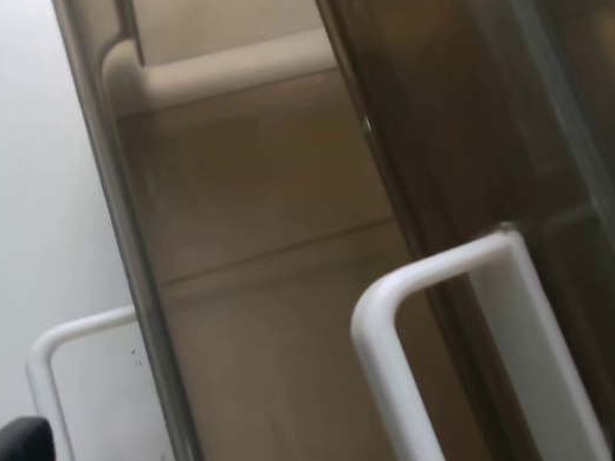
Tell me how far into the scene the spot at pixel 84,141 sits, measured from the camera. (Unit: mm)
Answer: About 287 millimetres from the camera.
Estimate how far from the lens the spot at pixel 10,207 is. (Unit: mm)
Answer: I'd estimate 280 millimetres.
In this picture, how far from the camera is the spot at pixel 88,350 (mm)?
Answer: The camera is 275 millimetres from the spot at pixel 88,350.
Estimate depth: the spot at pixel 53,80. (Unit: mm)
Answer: About 288 millimetres from the camera.
